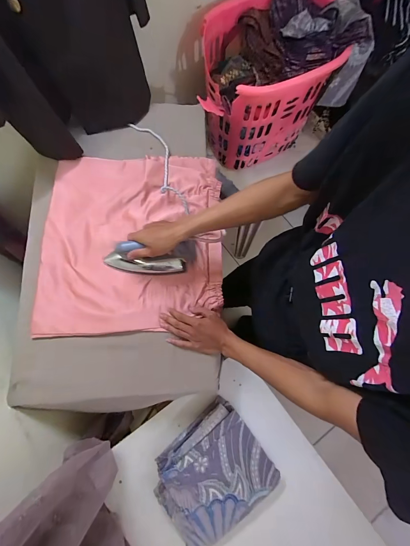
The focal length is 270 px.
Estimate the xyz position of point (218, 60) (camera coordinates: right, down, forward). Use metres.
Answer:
(0.045, -0.709, 0.892)

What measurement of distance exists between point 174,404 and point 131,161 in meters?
0.656

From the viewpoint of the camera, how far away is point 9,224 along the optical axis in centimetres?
88.7

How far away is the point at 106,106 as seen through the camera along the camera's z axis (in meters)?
0.735

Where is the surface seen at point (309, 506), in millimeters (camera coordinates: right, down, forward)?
(404, 903, 1033)

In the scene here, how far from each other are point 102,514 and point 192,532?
208mm

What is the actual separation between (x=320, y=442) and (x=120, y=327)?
1.946 feet

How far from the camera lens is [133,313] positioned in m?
0.633

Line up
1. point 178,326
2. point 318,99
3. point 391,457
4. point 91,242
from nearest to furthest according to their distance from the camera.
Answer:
point 391,457
point 178,326
point 91,242
point 318,99

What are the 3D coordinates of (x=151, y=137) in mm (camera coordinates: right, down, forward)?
(-150, -382, 756)

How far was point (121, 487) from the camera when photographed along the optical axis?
2.159 ft

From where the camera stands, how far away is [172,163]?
2.398 ft

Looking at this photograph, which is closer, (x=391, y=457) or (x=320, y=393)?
(x=391, y=457)

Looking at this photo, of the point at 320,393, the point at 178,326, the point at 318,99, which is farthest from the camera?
the point at 318,99

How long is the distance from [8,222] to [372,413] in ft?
3.533

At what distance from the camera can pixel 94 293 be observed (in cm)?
64.4

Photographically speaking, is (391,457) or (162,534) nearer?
(391,457)

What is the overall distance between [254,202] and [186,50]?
29.99 inches

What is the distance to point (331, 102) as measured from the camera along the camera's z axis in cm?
90.9

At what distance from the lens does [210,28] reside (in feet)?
2.685

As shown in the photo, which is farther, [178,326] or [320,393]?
[178,326]

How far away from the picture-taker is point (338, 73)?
2.654ft

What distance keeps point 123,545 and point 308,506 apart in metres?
0.802
